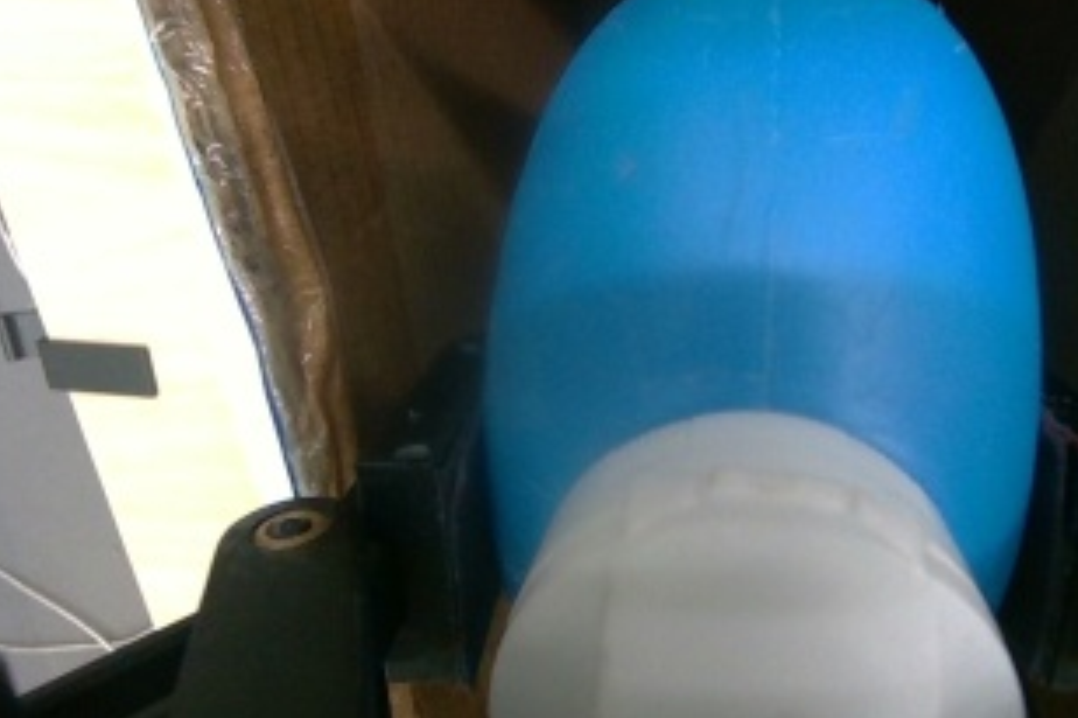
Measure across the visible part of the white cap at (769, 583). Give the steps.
True size ≈ 3.4 cm
Edges: (526, 583), (971, 583)
Apparent size = 971 - 526 = 445 px
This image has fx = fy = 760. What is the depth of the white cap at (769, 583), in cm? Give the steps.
Distance = focal length × true size / apparent size = 760 × 3.4 / 445 = 5.8 cm
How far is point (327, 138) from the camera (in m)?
0.108
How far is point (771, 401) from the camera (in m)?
0.070
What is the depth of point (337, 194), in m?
0.109
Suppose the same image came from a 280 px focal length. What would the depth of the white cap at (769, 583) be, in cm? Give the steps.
Distance = focal length × true size / apparent size = 280 × 3.4 / 445 = 2.1 cm
